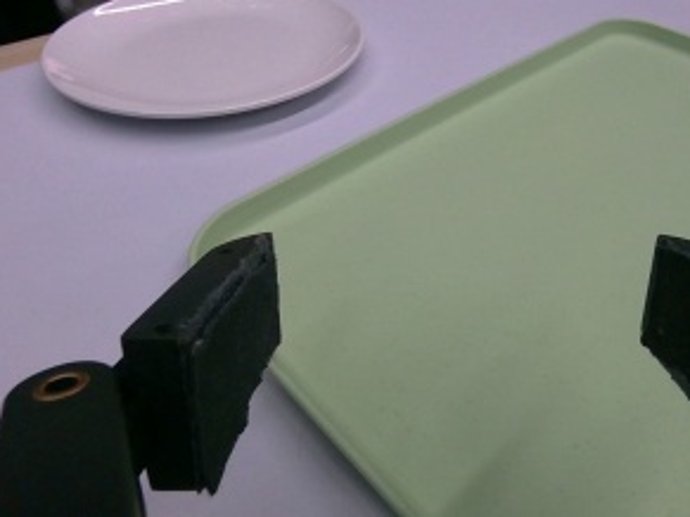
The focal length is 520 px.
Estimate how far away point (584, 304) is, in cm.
20.9
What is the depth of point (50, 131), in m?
0.286
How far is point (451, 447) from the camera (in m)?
0.165
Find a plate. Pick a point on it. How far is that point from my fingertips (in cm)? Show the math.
Where the fingertips would meet: at (464, 262), depth ≈ 11.2 cm
Plate: at (202, 46), depth ≈ 36.2 cm
Ahead = object depth - fingertip depth = 36.2 - 11.2 = 25.0 cm
Right of the fingertips ≈ -16.1 cm
Down from the fingertips ≈ -13.8 cm
Distance = √(ahead² + right² + down²) = √(25.0² + (-16.1)² + (-13.8)²) = 32.8 cm
